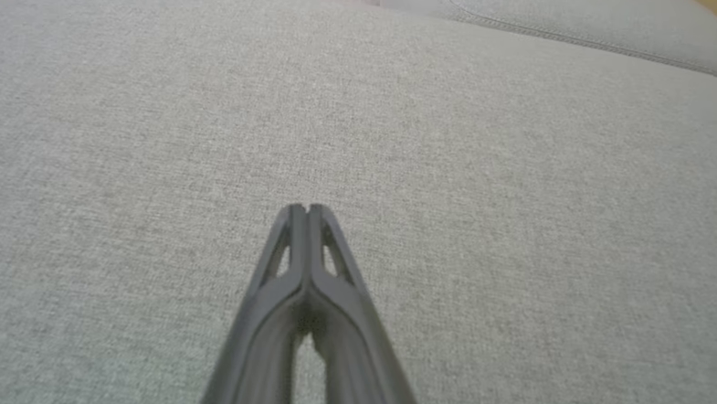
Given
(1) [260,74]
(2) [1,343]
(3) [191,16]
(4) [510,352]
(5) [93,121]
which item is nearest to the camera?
(2) [1,343]

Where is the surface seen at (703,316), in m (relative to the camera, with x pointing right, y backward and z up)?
(0.136, -0.190, -0.045)

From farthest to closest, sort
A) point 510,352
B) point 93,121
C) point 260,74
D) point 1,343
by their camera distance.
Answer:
1. point 260,74
2. point 93,121
3. point 510,352
4. point 1,343

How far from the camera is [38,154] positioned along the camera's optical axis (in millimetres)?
172

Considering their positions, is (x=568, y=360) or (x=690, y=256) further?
(x=690, y=256)

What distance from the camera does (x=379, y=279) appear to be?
0.550ft

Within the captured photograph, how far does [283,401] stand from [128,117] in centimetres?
18.1

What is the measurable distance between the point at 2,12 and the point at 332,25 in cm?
22.8

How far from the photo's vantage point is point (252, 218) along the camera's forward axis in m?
0.17

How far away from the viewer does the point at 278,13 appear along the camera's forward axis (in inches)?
13.10

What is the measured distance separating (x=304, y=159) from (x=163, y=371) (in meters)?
0.11

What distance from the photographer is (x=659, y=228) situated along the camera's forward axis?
0.22 meters

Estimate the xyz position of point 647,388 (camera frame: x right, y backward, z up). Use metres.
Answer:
(0.098, -0.163, -0.064)

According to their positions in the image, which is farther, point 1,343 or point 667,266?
point 667,266

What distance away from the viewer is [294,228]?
94 millimetres

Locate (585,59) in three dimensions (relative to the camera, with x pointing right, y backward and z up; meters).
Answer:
(0.184, -0.380, 0.117)

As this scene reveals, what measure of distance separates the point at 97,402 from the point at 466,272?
0.13 m

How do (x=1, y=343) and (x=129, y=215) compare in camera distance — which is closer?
(x=1, y=343)

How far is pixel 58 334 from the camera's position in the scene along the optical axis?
0.419 feet

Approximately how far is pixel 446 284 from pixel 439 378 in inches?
1.42

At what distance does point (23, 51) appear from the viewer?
0.23 m

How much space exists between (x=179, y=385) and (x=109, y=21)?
25.1cm

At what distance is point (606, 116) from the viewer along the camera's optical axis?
293mm
